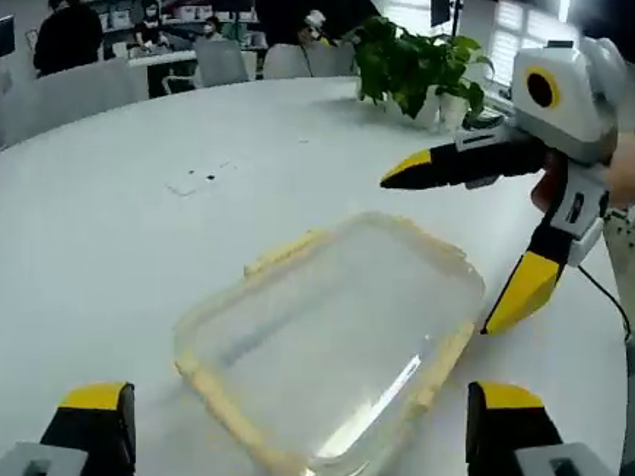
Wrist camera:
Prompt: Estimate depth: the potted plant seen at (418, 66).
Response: 0.615m

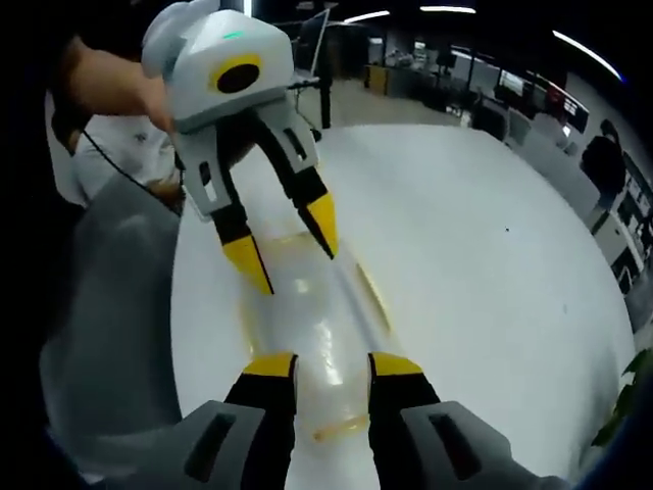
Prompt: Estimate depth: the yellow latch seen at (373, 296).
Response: 0.254m

